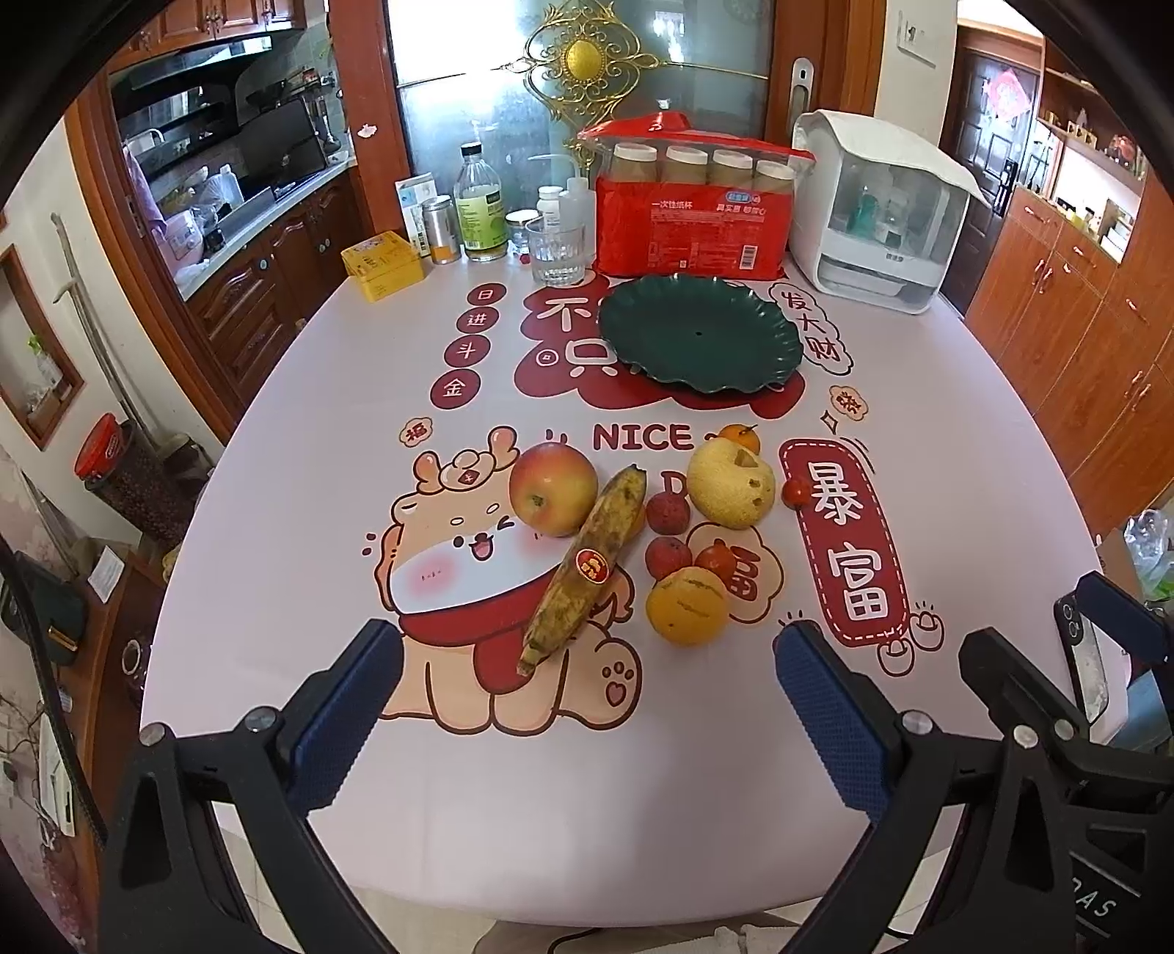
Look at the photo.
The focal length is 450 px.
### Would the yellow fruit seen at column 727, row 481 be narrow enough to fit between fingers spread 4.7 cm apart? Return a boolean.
false

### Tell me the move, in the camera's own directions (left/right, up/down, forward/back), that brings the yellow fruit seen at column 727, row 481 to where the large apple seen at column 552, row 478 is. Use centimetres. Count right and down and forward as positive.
-12.6, -0.2, 0.4

